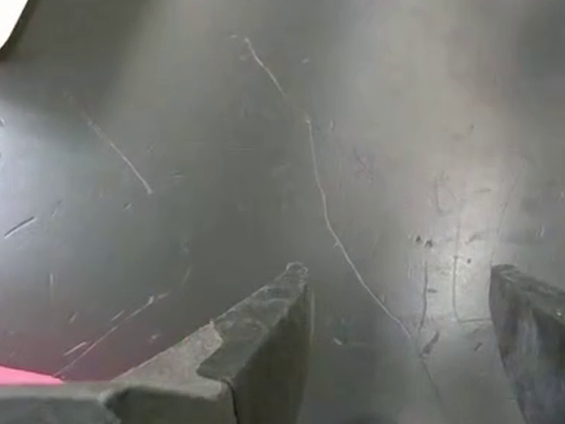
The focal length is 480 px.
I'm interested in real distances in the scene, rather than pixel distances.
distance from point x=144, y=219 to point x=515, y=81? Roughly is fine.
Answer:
0.20 metres
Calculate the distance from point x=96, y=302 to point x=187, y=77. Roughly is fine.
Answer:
0.12 metres
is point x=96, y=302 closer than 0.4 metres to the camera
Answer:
Yes
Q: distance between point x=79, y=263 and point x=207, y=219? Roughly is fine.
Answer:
0.06 metres
